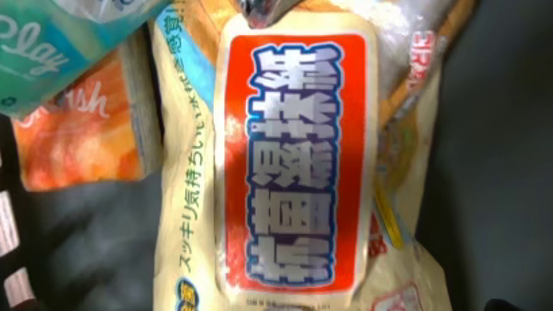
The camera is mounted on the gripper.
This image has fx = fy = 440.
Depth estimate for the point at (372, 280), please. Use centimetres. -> 14.3 centimetres
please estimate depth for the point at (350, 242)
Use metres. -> 0.134 metres
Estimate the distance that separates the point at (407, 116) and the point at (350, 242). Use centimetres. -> 5.1 centimetres
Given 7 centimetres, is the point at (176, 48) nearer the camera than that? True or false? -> false
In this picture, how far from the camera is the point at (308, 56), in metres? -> 0.131 metres
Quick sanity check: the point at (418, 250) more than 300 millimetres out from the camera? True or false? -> false
